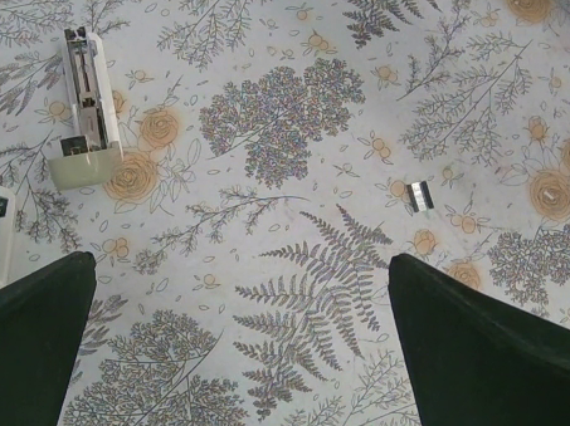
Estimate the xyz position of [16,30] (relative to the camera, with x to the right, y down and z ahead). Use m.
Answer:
(-0.197, -0.135, 0.342)

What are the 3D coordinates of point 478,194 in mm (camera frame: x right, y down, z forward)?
(149, -15, 388)

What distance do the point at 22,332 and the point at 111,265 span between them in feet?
0.77

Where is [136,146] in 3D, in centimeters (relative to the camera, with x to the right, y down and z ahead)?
(-10.7, -4.8, 34.4)

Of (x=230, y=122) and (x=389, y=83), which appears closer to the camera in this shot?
(x=230, y=122)

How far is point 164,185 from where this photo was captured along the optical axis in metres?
0.34

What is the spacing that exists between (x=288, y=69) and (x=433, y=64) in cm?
12.0

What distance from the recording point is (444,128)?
0.39 metres

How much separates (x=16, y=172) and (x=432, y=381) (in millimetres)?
309

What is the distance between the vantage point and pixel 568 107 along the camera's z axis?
417mm

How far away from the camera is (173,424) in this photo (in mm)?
317

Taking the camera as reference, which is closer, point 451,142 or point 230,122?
point 230,122

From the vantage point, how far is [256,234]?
0.35 metres

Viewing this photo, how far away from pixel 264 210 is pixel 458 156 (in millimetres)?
160

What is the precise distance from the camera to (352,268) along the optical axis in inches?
14.11

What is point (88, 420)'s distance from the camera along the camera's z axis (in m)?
0.31

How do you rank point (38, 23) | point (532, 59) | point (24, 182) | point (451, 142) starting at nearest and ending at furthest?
point (24, 182)
point (38, 23)
point (451, 142)
point (532, 59)

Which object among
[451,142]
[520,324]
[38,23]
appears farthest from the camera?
[451,142]

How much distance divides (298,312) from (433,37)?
24.9 cm

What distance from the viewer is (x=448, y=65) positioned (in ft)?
1.32

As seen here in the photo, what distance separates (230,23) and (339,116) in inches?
4.37

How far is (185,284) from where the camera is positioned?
334 mm
